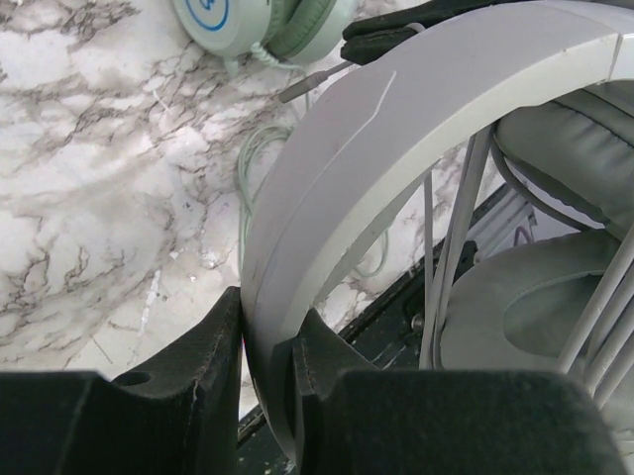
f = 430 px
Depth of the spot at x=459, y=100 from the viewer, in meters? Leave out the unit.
0.087
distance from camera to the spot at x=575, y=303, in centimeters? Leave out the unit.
17.2
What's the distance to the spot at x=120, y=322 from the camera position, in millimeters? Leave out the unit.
341
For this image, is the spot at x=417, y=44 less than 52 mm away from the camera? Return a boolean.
False
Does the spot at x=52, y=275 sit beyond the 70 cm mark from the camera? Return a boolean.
False
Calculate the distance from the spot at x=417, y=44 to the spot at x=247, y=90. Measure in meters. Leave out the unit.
0.355
